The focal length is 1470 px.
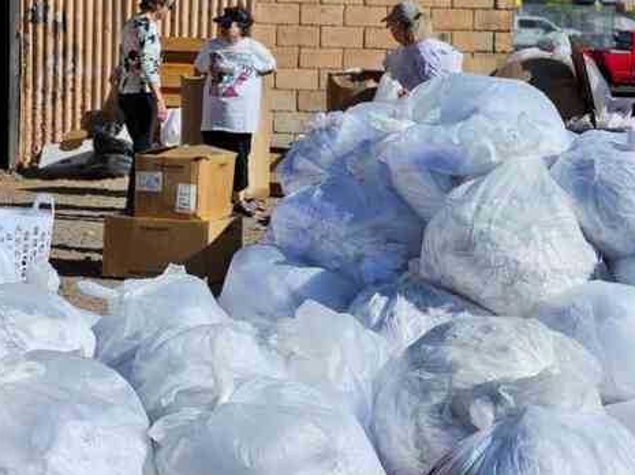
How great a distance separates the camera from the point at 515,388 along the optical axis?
12.3ft

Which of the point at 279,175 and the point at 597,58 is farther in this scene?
the point at 597,58

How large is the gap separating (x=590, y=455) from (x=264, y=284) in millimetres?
1826

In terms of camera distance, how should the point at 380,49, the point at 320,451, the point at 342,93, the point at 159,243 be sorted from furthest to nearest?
the point at 380,49 → the point at 342,93 → the point at 159,243 → the point at 320,451

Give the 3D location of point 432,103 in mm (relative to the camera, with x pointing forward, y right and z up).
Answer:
(5395, 420, 493)

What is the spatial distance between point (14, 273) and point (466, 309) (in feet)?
5.26

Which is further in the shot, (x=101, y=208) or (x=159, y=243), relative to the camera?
(x=101, y=208)

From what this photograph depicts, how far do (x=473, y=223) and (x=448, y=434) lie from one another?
0.96 m

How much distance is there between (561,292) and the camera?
4543mm

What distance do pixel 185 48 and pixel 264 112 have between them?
88 centimetres

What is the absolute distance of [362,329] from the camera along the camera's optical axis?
4266 mm

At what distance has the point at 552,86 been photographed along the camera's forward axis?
817cm

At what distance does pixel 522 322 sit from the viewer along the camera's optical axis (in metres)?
4.02

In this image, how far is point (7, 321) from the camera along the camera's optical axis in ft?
13.2

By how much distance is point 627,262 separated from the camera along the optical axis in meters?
4.73

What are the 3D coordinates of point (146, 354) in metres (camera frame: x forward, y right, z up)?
(3.91, -0.45, -0.31)

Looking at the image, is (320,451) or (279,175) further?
(279,175)

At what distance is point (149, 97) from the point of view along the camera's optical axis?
875 cm

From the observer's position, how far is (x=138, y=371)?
3869mm

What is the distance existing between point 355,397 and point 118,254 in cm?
328

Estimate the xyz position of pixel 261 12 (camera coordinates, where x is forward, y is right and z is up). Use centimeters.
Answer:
(1118, -42, 170)

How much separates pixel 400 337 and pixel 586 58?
3943 mm

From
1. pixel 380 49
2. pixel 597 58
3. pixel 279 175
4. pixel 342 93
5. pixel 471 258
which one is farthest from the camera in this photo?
pixel 597 58
